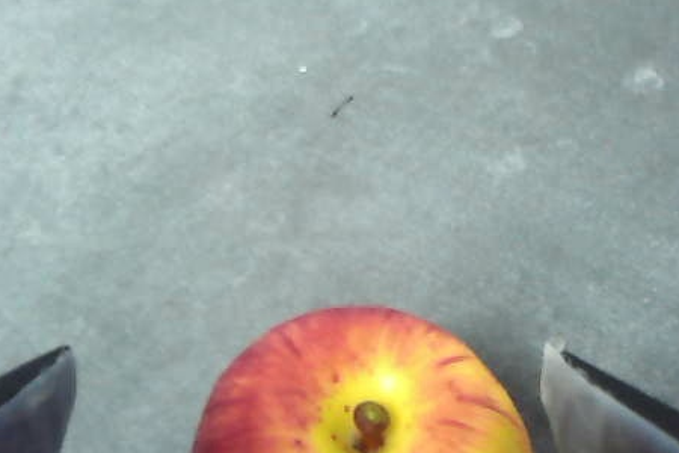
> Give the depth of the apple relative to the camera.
13 centimeters
